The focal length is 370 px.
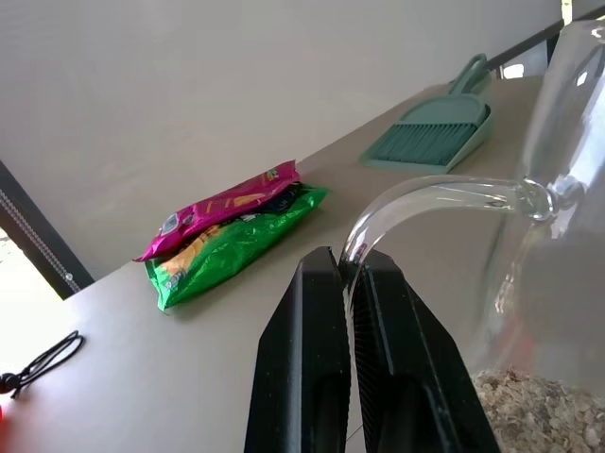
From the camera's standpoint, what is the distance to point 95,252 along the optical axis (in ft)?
1.89

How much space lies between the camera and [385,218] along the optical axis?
3.43 inches

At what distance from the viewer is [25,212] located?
528mm

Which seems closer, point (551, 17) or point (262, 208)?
point (262, 208)

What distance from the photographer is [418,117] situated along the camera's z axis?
18.21 inches

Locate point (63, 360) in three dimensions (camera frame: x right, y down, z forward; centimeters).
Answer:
(-21.9, 12.1, 33.8)

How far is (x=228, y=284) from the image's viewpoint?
34.8 centimetres

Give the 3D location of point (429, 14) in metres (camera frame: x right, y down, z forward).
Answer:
(0.275, -0.467, 0.802)

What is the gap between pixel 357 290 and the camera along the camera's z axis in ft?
0.26

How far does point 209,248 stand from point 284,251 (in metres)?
0.07

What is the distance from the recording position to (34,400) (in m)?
0.30

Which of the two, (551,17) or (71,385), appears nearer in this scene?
(71,385)

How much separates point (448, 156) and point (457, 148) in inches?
0.46

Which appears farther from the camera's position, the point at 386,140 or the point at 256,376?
the point at 386,140

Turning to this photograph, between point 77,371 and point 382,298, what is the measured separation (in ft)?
1.12

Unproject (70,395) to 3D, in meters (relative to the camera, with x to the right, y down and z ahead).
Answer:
(-0.183, 0.132, 0.289)

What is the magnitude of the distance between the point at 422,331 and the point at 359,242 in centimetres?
2.6

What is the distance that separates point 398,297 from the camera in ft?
0.23

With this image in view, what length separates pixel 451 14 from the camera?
83.0cm

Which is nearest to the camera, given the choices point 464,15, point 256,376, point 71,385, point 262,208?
point 256,376

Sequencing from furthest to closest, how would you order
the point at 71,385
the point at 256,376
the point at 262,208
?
the point at 262,208 > the point at 71,385 > the point at 256,376

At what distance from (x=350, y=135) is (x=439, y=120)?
20.1cm

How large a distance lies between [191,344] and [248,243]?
108 mm
